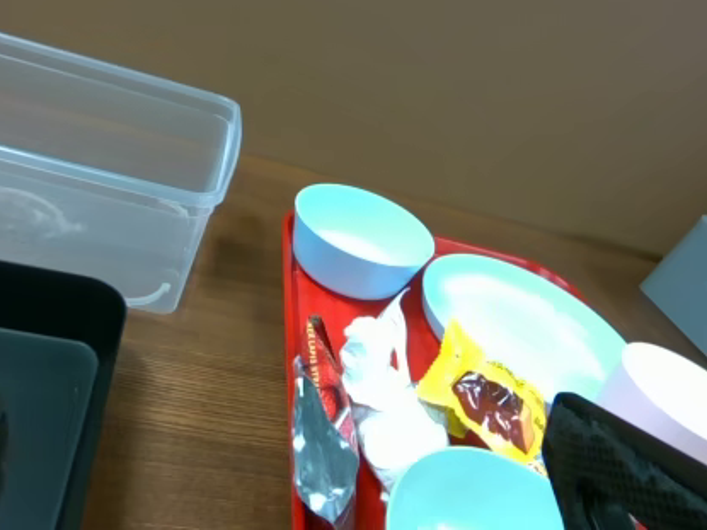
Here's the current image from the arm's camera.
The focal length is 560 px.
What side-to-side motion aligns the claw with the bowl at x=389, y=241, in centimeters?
9.4 cm right.

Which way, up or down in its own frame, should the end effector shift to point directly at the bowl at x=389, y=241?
Down.

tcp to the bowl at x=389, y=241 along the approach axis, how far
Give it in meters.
Approximately 0.360 m.

